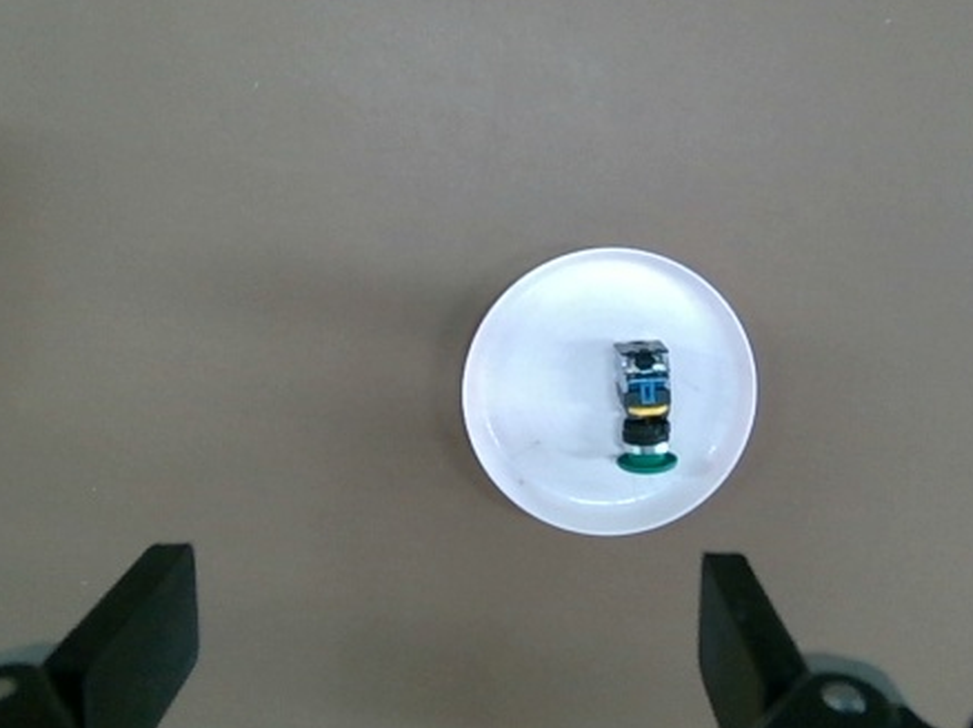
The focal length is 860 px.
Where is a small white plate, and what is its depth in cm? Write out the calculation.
Pixel: (543, 411)
Edge pixels: (463, 391), (756, 391)
Apparent size = 756 − 463 = 293 px
Physical size ≈ 18.9 cm
Distance = focal length × physical size / apparent size = 860 × 18.9 / 293 = 55.5 cm
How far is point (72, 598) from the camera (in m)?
0.570
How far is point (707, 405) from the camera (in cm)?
55.9
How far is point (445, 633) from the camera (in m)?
0.576
